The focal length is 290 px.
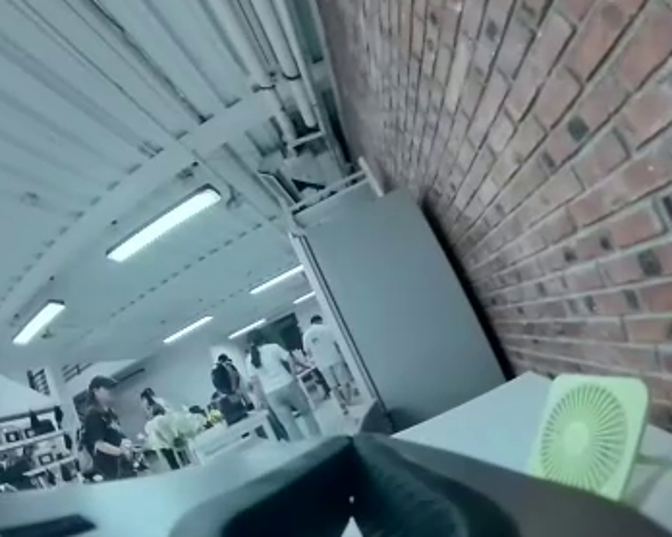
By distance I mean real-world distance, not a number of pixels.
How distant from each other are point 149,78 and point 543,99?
2.10 metres

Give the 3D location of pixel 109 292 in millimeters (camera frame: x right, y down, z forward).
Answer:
(-3079, 286, 3437)

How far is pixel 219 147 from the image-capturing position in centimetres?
235.4

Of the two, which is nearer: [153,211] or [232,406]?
[232,406]

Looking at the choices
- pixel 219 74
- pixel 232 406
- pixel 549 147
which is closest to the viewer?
pixel 549 147

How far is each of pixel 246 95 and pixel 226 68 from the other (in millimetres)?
293

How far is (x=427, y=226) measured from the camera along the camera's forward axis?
46.04 inches

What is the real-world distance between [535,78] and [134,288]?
181.69 inches

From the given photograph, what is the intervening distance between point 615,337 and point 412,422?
80.5cm

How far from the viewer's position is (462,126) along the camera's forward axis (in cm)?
69.9

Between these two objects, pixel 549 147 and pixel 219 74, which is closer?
pixel 549 147

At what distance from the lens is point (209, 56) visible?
5.278ft

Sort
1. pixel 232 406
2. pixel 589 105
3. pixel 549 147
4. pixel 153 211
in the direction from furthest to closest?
pixel 153 211 > pixel 232 406 > pixel 549 147 > pixel 589 105

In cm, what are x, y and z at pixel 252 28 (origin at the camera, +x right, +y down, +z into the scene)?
(-43.2, -120.4, 122.6)

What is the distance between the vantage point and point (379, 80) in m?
1.08

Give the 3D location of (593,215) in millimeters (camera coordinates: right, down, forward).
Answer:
(443, -99, 398)

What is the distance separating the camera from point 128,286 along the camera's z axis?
357.2 centimetres

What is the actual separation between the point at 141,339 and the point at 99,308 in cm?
94.6

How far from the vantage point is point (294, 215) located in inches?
75.03

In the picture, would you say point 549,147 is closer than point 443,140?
Yes

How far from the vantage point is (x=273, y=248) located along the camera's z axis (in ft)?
14.05

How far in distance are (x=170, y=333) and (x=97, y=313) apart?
117.6cm

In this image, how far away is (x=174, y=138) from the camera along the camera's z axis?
2.08 m
